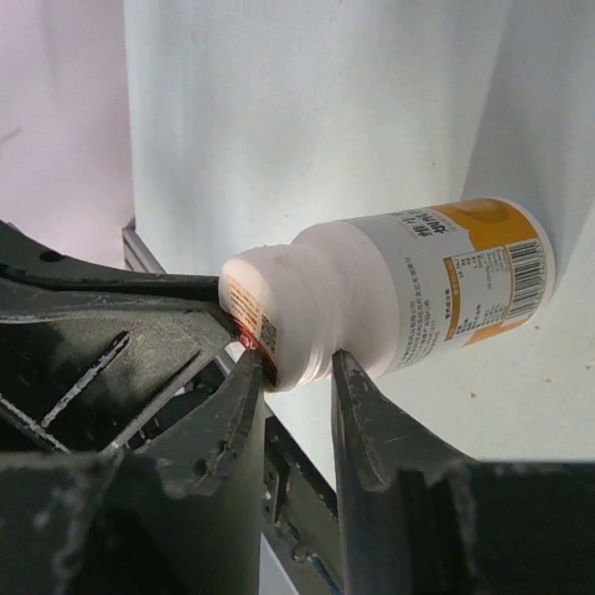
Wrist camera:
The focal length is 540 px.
Q1. Please estimate how far the white pill bottle lies ahead of the gripper tips along its pointing axis.
A1. 1.2 cm

Q2. Where does the white pill bottle sit laterally compared with the fingertips?
A2. right: 2.5 cm

